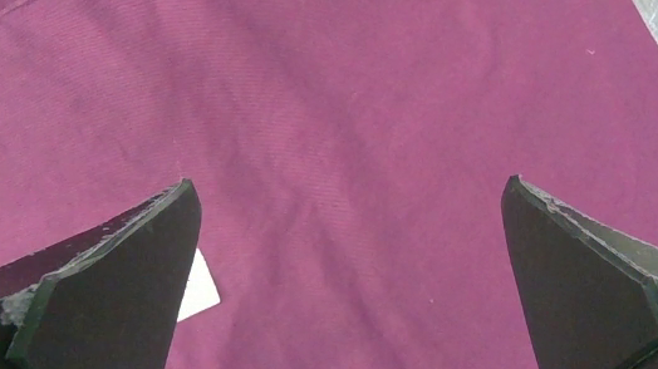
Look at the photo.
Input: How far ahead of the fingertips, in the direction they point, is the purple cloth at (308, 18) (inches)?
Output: roughly 7.0 inches
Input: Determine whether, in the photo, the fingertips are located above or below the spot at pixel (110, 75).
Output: below
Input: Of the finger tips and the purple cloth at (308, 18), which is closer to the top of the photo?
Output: the purple cloth at (308, 18)
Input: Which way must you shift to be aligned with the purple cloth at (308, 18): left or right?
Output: left
